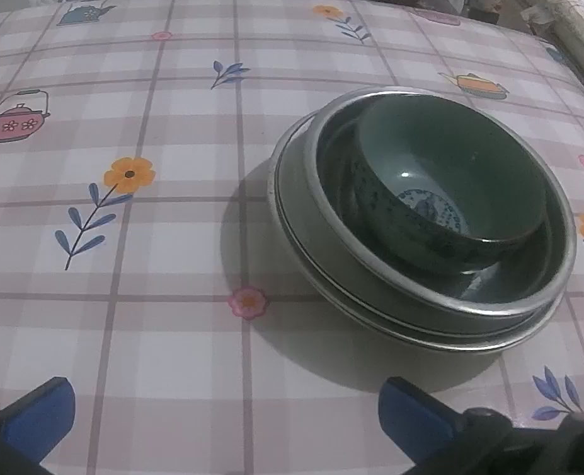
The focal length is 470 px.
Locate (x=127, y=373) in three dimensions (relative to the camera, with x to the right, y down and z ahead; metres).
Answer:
(-0.083, 0.069, 0.221)

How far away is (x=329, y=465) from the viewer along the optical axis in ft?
0.671

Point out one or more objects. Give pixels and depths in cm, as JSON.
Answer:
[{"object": "plaid cloth", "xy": [96, 106], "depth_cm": 35.8}, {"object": "green ceramic bowl", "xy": [449, 185], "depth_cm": 29.8}, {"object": "metal bowl", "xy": [531, 283], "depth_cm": 23.4}]

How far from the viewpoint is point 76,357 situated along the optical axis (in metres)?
0.222

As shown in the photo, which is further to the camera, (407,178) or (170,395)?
(407,178)

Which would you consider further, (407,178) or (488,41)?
(488,41)

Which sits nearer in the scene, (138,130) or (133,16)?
(138,130)

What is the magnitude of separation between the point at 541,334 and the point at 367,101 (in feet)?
0.606

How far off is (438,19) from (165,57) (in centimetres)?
36.7

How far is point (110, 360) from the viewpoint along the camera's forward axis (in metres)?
0.224

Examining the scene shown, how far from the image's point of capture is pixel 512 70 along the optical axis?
0.495 m

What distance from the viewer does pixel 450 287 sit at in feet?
0.781

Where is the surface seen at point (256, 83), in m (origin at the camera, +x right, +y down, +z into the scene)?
(-0.029, -0.135, 0.397)

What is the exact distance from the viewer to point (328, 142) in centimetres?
26.5

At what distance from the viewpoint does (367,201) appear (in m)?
0.231

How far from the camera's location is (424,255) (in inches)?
8.85

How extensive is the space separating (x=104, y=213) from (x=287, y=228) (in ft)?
0.413
